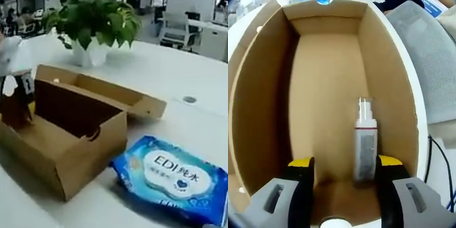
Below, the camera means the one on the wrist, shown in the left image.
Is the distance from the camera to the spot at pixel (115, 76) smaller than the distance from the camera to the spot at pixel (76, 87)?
no
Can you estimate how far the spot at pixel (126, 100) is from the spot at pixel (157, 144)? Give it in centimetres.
20.5 cm
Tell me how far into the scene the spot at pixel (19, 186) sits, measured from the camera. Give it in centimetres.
33.1 cm
